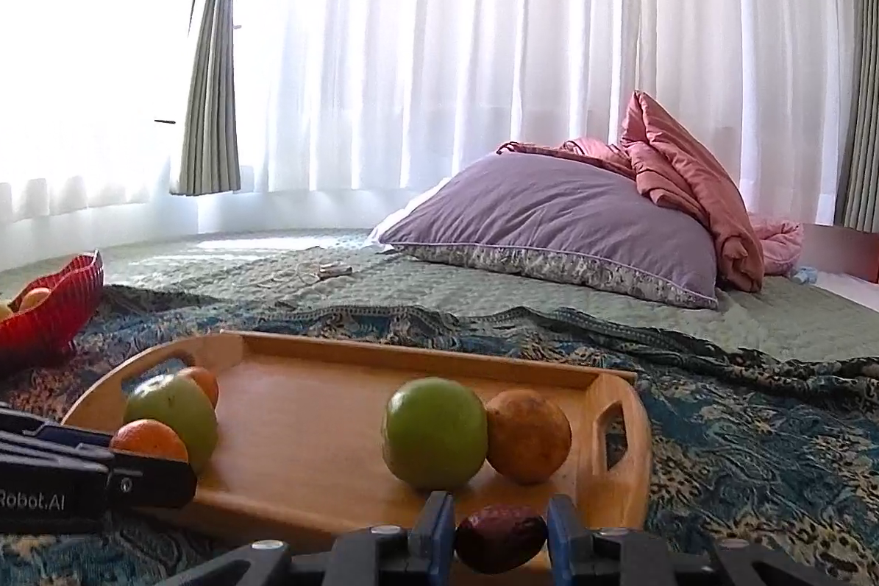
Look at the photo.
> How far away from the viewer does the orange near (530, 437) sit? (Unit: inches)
11.1 in
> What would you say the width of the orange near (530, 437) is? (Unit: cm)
4.5 cm
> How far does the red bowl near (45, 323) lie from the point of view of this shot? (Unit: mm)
393 mm
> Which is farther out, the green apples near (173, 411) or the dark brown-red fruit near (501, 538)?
the green apples
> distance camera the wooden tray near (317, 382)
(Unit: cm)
42.2 cm
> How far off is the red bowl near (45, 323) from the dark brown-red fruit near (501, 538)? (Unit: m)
0.525 m
